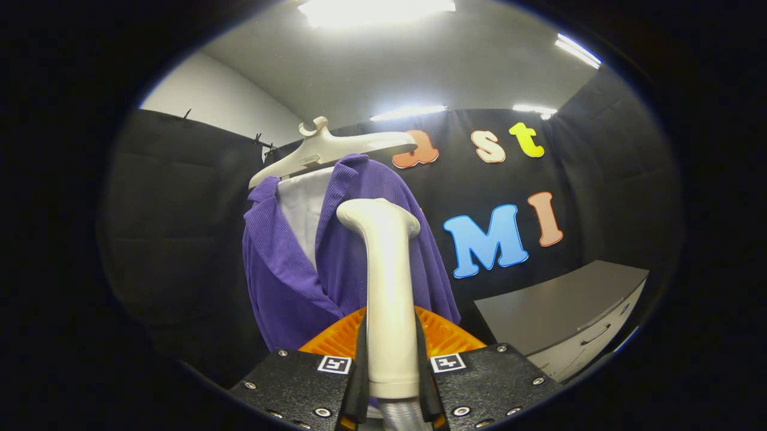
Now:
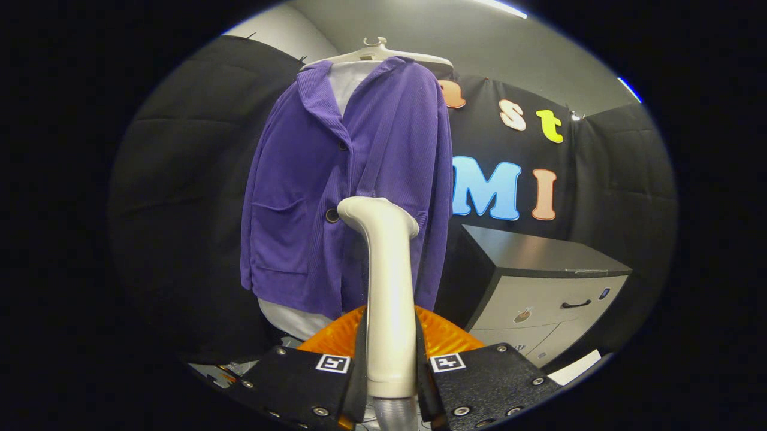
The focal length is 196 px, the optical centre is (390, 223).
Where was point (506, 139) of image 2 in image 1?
[491, 178]
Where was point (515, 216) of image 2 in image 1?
[525, 256]
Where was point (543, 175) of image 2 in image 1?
[539, 200]
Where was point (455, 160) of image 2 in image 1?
[448, 224]
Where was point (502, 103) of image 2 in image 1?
[474, 136]
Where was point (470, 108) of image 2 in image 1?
[446, 156]
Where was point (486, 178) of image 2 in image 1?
[485, 231]
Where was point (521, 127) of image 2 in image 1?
[501, 156]
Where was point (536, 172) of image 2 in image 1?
[530, 200]
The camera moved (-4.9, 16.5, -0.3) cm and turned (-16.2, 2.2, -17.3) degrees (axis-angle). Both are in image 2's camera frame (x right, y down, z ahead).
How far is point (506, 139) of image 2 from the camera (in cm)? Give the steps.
Match in image 1: (491, 178)
Lens distortion: too large to triangulate
Estimated depth ≈ 76.7 cm
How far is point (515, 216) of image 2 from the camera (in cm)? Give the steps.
Match in image 1: (525, 256)
Lens distortion: too large to triangulate
Estimated depth ≈ 80.6 cm
